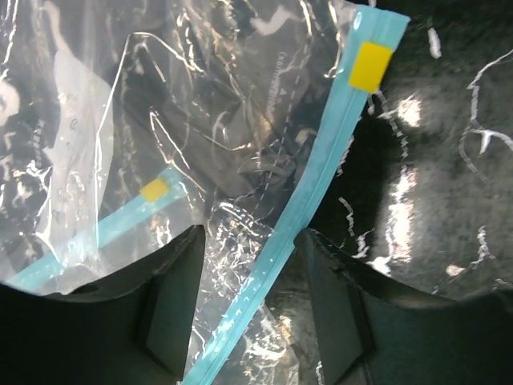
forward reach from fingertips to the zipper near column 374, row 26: 0.041 metres
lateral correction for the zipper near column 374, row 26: right
